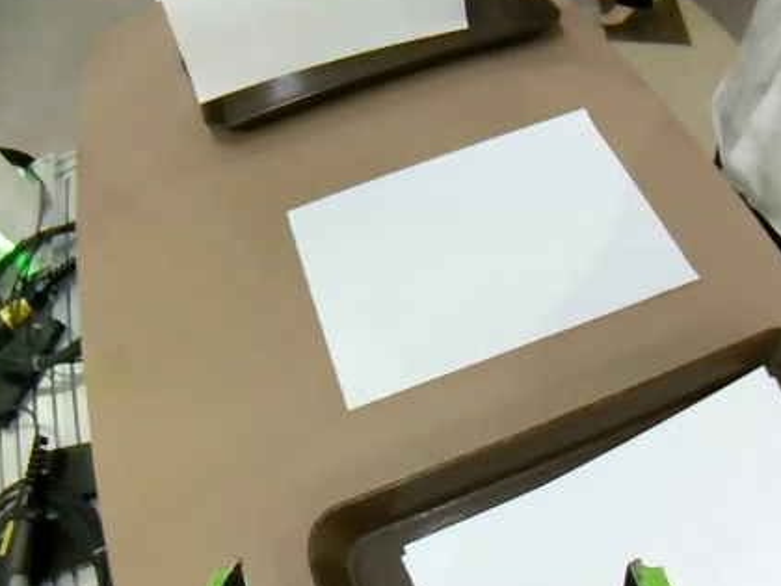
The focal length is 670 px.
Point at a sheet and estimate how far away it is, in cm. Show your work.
Location: (443, 265)
Opposite edges: (319, 310), (640, 191)
Size in the image = √((640 - 319)² + (310 - 191)²) = 342 px
True size ≈ 29.4 cm
Depth = focal length × true size / size in the image = 670 × 29.4 / 342 = 57.6 cm
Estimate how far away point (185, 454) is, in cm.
50.0
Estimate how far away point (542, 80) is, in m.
0.628
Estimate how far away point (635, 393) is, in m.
0.455
